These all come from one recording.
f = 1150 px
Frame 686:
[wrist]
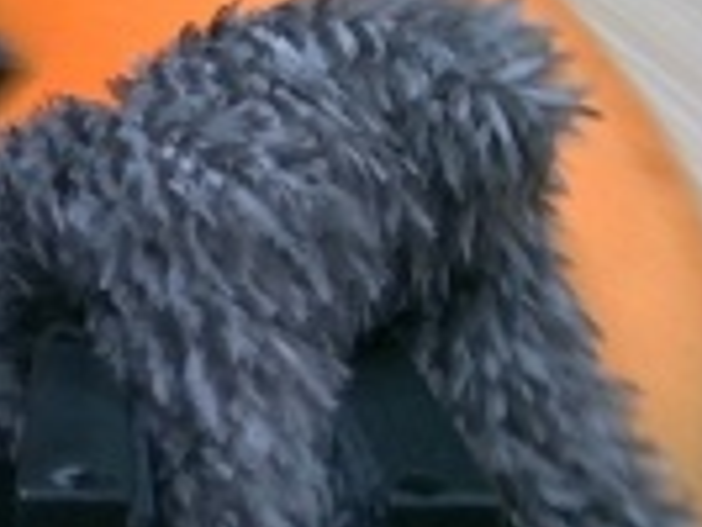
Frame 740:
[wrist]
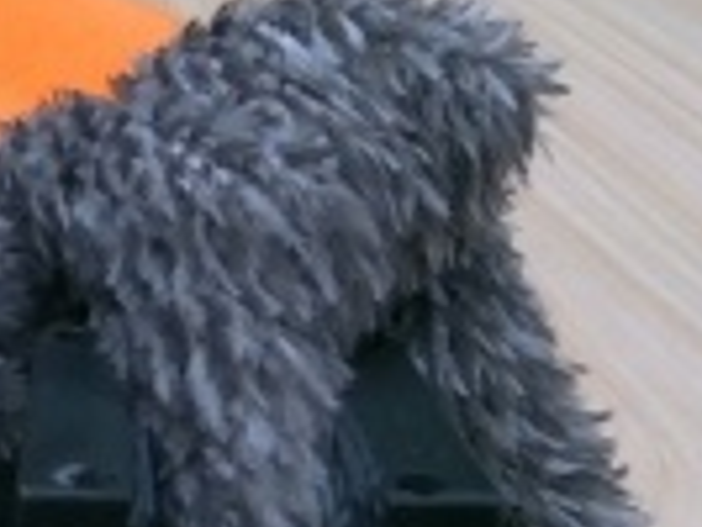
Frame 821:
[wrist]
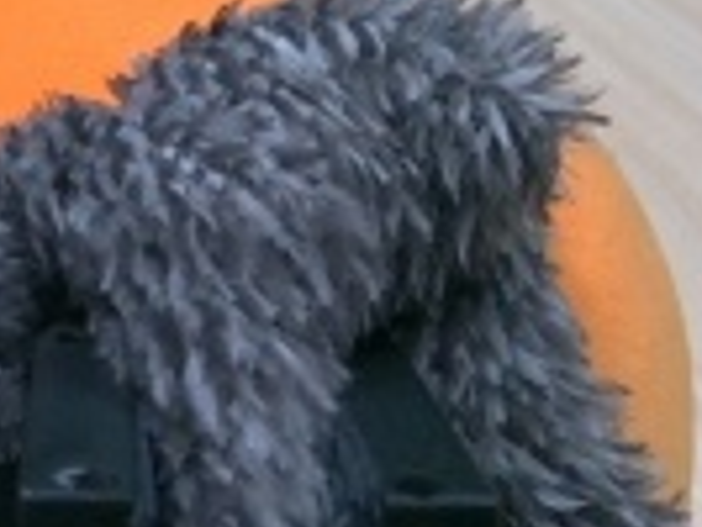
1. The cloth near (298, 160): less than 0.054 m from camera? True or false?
false
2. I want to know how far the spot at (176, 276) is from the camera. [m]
0.081 m
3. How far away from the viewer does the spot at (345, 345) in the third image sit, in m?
0.086 m
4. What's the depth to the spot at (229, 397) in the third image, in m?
0.077 m
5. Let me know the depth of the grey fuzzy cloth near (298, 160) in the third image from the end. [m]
0.086 m
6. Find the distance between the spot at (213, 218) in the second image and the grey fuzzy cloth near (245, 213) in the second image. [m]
0.002 m
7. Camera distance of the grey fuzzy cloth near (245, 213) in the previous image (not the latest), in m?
0.083 m
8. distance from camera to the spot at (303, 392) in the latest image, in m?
0.080 m
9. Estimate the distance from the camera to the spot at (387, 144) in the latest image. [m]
0.089 m
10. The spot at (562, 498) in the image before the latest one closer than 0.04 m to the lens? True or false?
false
